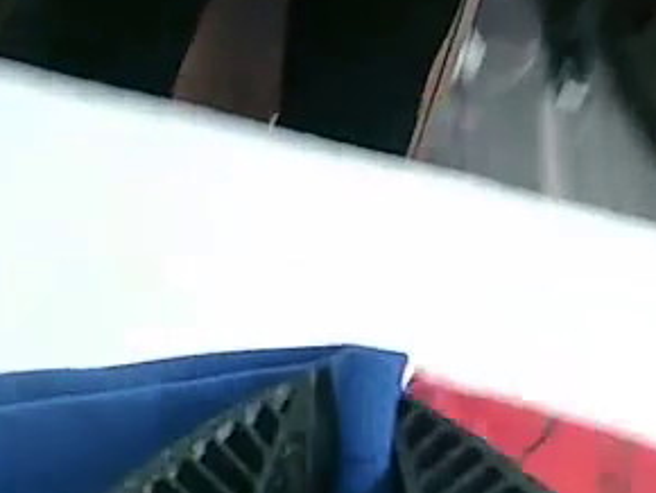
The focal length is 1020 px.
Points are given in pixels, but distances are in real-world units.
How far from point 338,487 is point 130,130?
411 millimetres

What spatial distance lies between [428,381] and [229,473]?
30.1cm

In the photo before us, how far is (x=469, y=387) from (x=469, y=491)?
302 mm

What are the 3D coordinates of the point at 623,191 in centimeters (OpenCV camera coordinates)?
(49.4, -9.3, 167.9)

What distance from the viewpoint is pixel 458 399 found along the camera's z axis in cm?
39.7

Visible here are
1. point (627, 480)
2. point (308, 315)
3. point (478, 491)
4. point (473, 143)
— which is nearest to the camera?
point (478, 491)

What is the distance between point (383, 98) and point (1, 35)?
109.1cm

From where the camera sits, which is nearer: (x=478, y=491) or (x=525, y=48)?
(x=478, y=491)

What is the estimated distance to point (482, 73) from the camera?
6.087 ft

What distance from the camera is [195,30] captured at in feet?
4.510

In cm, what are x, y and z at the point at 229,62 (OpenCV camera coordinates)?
(-13.8, -26.0, 145.6)

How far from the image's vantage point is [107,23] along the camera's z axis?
1.368 meters

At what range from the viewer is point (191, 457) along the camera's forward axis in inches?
4.43

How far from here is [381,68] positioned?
48.20 inches

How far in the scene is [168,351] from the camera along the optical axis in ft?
1.397

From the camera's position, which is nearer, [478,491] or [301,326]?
[478,491]

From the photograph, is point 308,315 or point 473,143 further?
point 473,143

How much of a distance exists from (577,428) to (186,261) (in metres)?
0.187

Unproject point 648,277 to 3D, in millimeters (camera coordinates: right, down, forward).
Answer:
(162, 15, 506)

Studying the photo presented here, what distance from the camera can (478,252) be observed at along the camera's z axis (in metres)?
0.498

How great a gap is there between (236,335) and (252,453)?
322 millimetres

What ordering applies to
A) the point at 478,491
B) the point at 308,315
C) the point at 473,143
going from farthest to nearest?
the point at 473,143 → the point at 308,315 → the point at 478,491

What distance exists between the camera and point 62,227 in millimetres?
464
